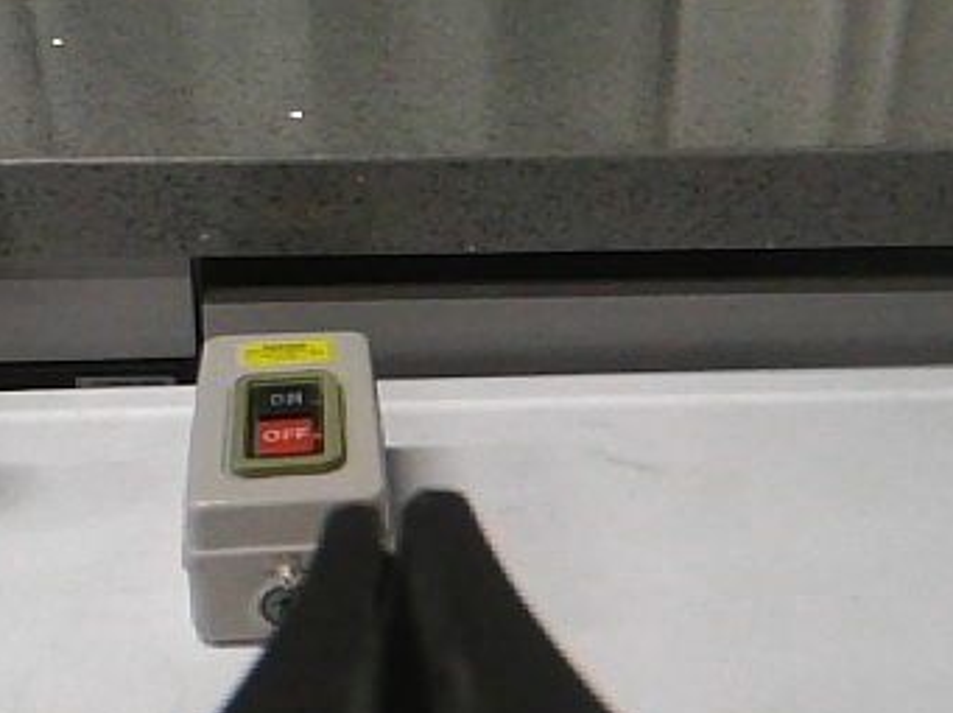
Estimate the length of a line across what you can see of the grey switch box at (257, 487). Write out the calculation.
Physical span ≈ 5.5 cm
Edge pixels: (188, 487), (384, 487)
Apparent span = 384 − 188 = 196 px
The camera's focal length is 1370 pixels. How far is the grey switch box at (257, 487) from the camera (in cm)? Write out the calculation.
Distance from the camera = focal length × physical span / apparent span = 1370 × 5.5 / 196 = 38.4 cm
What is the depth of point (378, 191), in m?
0.508
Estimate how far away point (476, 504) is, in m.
0.466
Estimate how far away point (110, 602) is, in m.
0.416
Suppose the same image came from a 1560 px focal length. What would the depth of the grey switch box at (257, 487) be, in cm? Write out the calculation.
Distance from the camera = focal length × physical span / apparent span = 1560 × 5.5 / 196 = 43.8 cm
